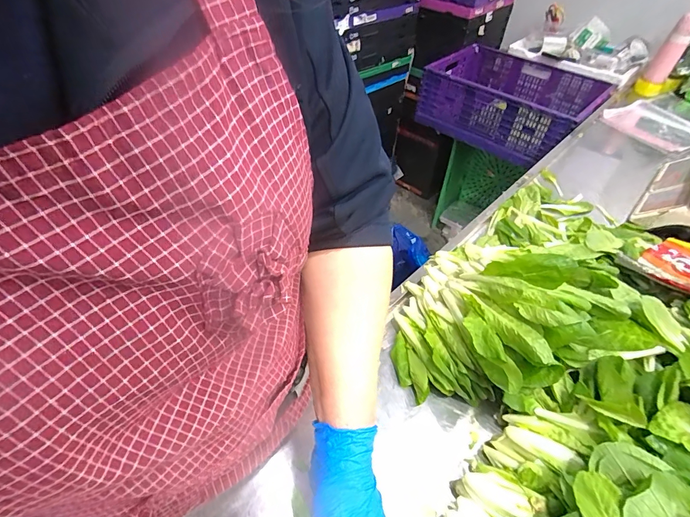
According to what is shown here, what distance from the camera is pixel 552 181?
0.941m

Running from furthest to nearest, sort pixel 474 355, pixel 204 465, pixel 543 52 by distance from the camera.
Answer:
pixel 543 52
pixel 474 355
pixel 204 465

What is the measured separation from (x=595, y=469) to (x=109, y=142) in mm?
500

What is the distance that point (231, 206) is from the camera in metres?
0.182

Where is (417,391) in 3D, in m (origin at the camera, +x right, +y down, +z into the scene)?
(0.105, 0.195, 0.535)

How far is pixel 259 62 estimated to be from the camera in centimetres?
18.9

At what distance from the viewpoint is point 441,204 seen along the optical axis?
6.500 ft

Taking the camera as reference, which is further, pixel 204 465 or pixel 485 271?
pixel 485 271

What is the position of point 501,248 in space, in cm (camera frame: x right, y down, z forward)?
(25.4, -1.5, 60.4)

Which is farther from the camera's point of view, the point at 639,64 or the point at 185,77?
the point at 639,64

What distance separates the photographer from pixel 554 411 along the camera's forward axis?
47.9cm

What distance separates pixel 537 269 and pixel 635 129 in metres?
1.073

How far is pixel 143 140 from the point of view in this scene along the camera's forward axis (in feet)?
0.491

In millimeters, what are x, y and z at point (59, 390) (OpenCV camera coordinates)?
(-123, 57, 157)

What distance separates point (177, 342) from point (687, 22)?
175.5cm

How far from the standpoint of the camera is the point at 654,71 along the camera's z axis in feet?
4.475

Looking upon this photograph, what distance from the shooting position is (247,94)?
0.614 feet

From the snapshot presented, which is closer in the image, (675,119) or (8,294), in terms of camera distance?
(8,294)

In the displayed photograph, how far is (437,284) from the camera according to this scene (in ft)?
2.095

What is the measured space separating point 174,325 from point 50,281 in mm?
57

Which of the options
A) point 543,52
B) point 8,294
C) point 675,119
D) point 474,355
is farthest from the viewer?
point 543,52

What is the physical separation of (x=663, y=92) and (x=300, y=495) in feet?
5.621

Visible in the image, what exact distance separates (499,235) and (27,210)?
79.5 cm
